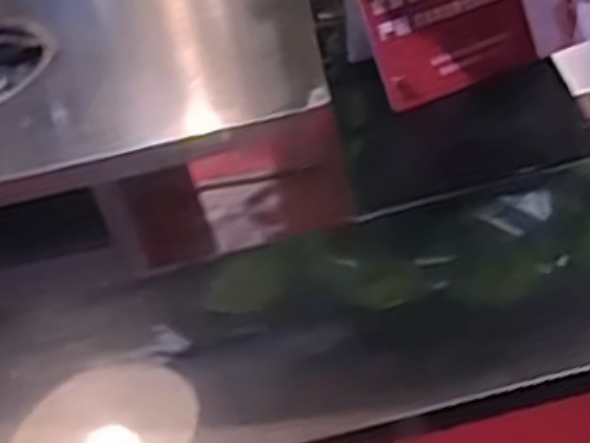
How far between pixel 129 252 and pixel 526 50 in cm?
103.9

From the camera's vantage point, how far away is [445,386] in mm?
1557

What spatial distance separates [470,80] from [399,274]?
201 mm

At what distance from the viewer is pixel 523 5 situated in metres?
0.637

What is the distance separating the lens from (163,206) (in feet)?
6.944

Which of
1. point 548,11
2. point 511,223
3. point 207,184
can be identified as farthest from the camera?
point 207,184

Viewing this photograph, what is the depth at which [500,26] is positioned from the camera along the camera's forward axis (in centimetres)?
63.7

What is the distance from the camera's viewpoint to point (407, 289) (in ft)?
2.616

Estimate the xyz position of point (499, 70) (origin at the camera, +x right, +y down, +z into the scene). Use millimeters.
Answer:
(125, -93, 642)

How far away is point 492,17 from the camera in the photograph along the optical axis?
0.634m

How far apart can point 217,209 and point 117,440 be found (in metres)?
0.767

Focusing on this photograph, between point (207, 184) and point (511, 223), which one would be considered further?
point (207, 184)

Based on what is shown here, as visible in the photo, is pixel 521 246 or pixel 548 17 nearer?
pixel 548 17

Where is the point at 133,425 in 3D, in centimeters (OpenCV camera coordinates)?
(-27.7, 35.1, 188.0)

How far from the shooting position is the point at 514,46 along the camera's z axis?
640 mm

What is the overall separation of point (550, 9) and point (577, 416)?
2.480 feet

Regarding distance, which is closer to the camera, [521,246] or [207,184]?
[521,246]

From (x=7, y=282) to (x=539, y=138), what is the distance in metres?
1.100

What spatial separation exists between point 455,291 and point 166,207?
4.559ft

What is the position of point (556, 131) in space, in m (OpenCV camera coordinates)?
(0.164, -0.056, 0.652)

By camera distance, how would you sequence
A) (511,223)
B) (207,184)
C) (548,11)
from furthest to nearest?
(207,184) > (511,223) > (548,11)

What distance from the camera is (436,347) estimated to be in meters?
1.548

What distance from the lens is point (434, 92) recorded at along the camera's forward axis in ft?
2.071
